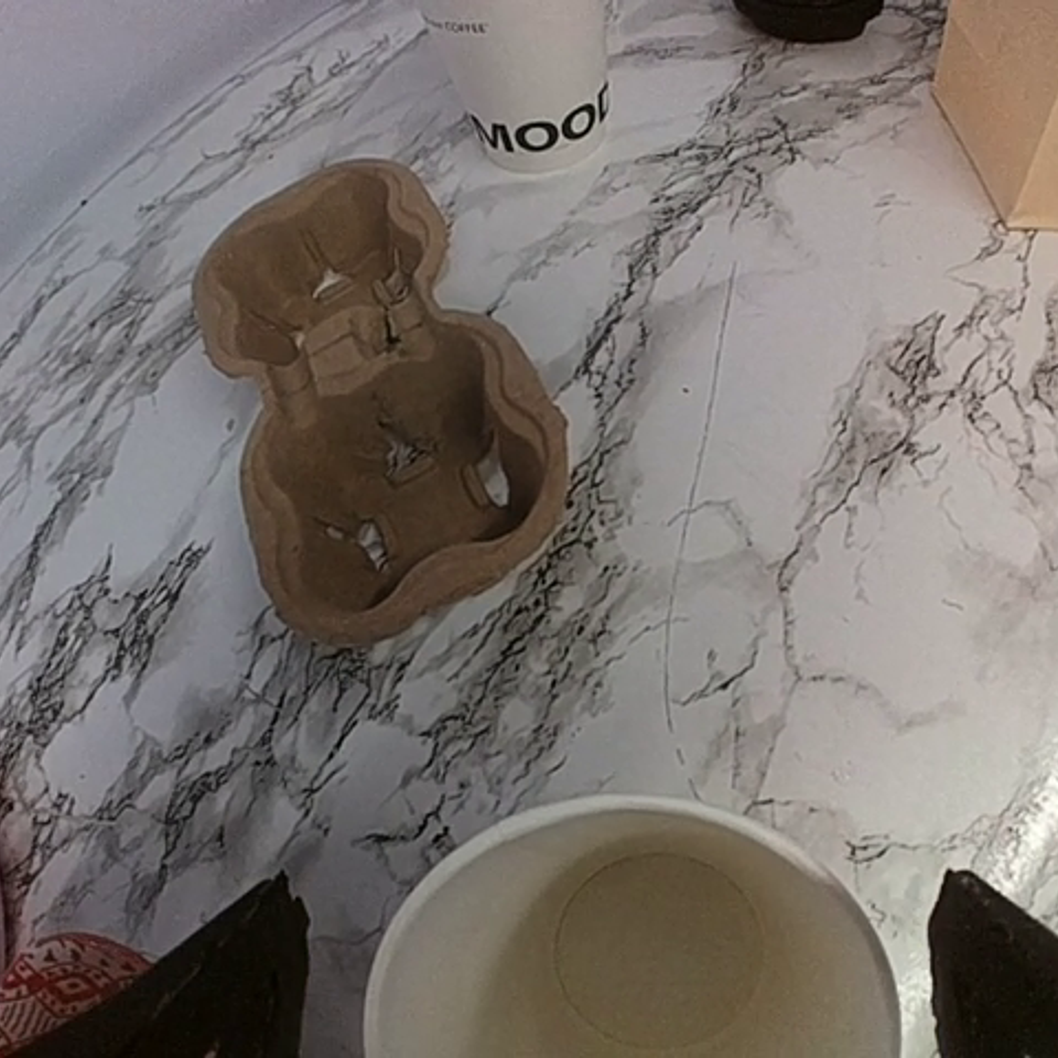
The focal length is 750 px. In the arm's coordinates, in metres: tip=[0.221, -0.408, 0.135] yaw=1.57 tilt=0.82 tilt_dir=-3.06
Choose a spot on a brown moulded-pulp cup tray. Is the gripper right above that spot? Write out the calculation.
Brown moulded-pulp cup tray: pixel (406, 474)
Spot straight below the gripper: (652, 879)
Gap right in the image ≈ -0.085 m
Gap up in the image ≈ 0.138 m
Image right, in the arm's axes = (cos(yaw), sin(yaw)) = (cos(1.57), sin(1.57)) = (0.001, 1.000)
Image up, in the arm's axes = (-sin(yaw), cos(yaw)) = (-1.000, 0.001)
Move = gap right × image right + gap up × image up = -0.085 × (0.001, 1.000) + 0.138 × (-1.000, 0.001) = (-0.138, -0.085) m
New position = tip + move = (0.221, -0.408) + (-0.138, -0.085) = (0.083, -0.493) m
Distance to move = √((-0.138)² + (-0.085)²) = 0.162 m
Lined up (within 0.02 m)? 0.162 ≥ 0.02, so no
